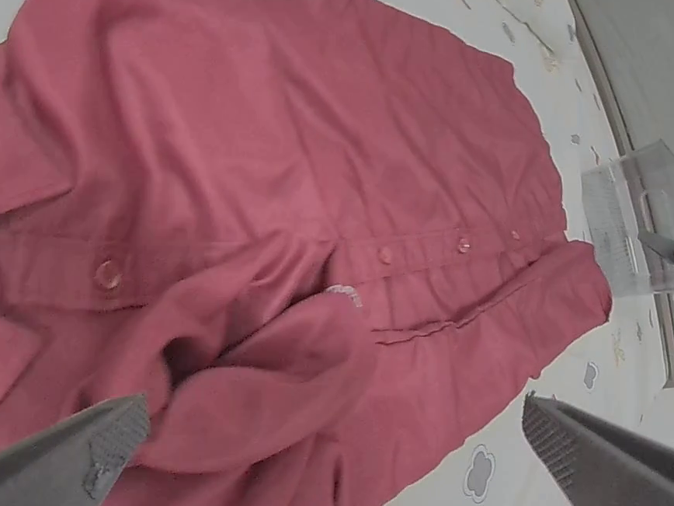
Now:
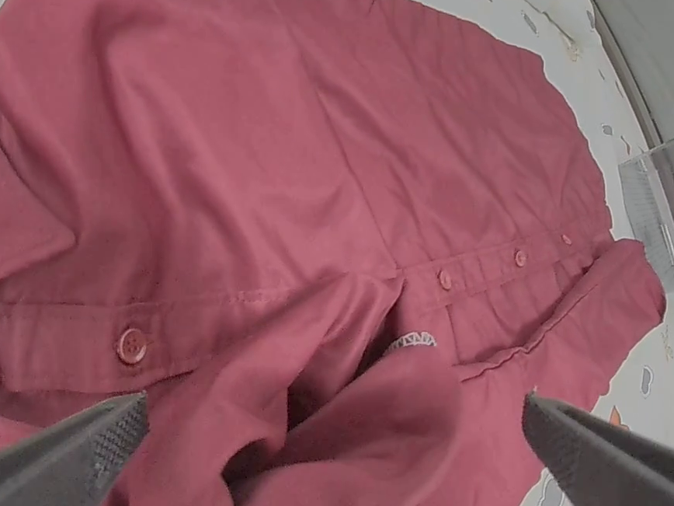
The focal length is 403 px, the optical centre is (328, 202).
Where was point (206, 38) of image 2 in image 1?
[190, 31]
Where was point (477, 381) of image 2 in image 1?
[405, 344]
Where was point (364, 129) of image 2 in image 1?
[324, 118]
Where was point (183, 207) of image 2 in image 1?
[160, 169]
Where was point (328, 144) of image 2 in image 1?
[287, 128]
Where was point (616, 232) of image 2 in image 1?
[570, 234]
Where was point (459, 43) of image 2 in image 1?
[428, 47]
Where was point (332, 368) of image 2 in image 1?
[265, 305]
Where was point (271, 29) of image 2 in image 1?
[248, 26]
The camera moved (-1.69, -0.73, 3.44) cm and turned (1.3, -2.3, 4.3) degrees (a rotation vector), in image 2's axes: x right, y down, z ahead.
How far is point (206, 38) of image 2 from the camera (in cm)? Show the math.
Same point in image 1: (190, 31)
Lens distortion: too large to triangulate
Depth ≈ 17.6 cm
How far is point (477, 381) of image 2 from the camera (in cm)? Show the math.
Same point in image 1: (405, 344)
Lens distortion: too large to triangulate
Depth ≈ 20.7 cm
